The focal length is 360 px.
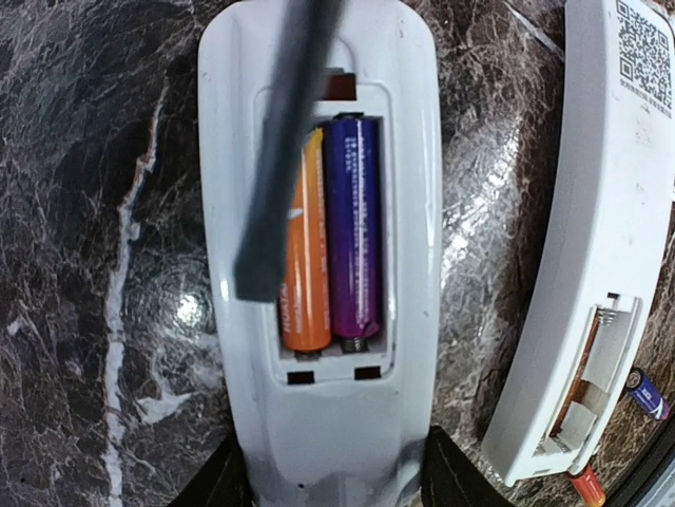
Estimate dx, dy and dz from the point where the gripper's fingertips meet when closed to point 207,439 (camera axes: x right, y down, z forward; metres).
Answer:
(-0.038, 0.001, 0.001)

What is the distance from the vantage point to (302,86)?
2.49 inches

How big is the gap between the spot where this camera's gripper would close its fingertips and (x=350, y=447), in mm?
19

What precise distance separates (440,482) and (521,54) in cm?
11.5

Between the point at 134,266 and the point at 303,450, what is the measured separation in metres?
0.061

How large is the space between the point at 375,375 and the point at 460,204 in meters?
0.047

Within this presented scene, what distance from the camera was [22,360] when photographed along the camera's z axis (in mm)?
85

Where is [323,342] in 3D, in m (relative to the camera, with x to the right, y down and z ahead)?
(-0.001, 0.018, 0.072)

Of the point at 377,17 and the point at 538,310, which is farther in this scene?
the point at 538,310

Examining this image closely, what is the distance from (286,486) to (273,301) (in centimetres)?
5.0

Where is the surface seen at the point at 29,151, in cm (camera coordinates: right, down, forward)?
(-8.5, -2.9, 7.5)

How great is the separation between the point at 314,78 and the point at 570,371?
9.2cm

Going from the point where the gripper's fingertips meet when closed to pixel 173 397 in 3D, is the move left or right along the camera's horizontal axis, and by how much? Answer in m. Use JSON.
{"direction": "left", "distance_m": 0.046}

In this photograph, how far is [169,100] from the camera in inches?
3.04

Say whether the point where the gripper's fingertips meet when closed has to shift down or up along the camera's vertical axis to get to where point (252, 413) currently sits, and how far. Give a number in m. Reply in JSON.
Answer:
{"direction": "up", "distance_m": 0.018}

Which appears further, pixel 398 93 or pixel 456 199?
pixel 456 199

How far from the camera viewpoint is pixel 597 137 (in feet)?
0.222

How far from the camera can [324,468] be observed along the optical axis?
77 mm

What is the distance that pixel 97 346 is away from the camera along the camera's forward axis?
86 mm

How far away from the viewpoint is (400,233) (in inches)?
2.74

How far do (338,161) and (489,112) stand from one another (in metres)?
0.048

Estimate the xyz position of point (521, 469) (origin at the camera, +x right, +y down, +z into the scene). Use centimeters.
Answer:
(5.5, 6.1, 8.1)

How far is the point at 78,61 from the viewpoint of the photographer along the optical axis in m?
0.072

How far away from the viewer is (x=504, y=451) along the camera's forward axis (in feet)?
0.277
